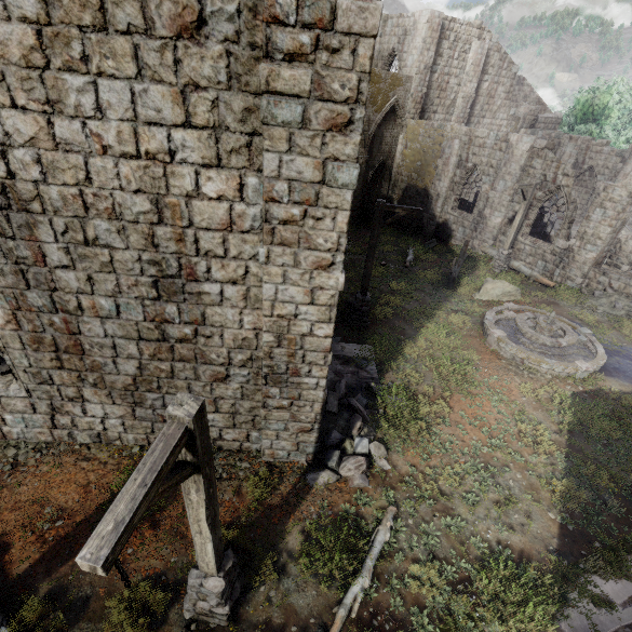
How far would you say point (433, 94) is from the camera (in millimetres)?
25932

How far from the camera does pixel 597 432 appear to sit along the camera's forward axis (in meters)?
9.50

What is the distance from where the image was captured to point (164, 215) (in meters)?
5.53

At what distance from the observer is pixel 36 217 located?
557cm

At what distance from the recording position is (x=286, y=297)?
19.5 feet

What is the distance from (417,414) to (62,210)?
9.27 metres

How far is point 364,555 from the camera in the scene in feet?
21.3

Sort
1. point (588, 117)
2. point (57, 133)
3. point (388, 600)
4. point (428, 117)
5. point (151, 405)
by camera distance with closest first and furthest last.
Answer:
point (57, 133) → point (388, 600) → point (151, 405) → point (428, 117) → point (588, 117)

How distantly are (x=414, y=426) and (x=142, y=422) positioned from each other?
6.93 metres

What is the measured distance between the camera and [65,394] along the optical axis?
765 cm

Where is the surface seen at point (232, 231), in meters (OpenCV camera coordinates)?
(-1.35, -1.36, 5.65)

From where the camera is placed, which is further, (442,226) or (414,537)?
(442,226)

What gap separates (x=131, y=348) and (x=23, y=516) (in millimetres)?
4068

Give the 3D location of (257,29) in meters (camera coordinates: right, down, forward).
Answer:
(-0.71, -3.45, 4.27)

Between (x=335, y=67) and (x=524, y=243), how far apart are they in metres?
19.9

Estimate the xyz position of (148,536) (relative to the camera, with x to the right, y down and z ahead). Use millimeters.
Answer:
(-3288, 4332, 6676)

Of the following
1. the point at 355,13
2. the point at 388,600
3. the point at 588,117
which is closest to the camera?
the point at 355,13

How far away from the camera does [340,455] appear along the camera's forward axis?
822 centimetres

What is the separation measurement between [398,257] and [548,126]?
1048 inches

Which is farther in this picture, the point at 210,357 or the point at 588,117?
the point at 588,117

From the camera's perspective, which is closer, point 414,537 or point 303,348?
point 303,348

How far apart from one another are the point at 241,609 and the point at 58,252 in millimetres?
6851

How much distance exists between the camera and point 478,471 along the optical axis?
824cm
